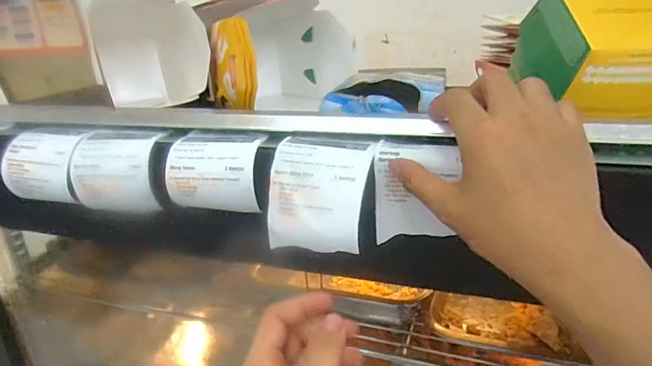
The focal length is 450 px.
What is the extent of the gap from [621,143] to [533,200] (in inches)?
4.47

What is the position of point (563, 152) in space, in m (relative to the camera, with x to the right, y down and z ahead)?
(0.138, -0.018, 0.262)

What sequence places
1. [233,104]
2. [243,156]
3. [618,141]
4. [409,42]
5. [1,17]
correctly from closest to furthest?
[618,141] < [243,156] < [233,104] < [409,42] < [1,17]

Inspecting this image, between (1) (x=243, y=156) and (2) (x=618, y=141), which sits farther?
(1) (x=243, y=156)

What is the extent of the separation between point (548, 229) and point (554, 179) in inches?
1.17

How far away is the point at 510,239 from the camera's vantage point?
0.839 ft

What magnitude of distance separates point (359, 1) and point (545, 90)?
1.863 ft

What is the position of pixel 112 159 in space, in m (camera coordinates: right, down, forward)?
(-0.190, -0.021, 0.403)

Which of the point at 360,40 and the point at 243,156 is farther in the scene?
the point at 360,40

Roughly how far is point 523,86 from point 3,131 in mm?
496

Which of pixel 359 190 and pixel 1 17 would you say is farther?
pixel 1 17

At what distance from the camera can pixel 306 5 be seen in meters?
0.510

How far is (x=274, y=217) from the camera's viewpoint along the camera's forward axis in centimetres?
35.8

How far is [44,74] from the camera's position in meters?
1.065

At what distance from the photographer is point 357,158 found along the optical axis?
34.1 cm

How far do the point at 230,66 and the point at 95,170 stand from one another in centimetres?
16.1

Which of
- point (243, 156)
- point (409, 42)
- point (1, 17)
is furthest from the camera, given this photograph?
point (1, 17)

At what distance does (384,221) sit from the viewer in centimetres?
35.0

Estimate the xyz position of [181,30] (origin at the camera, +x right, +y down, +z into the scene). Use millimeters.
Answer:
(-162, -171, 506)

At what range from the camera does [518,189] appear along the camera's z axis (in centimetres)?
25.5

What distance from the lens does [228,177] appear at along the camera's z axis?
36.9 cm

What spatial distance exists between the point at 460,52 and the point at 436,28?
0.058 metres

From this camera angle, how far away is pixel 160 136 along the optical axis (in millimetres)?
412
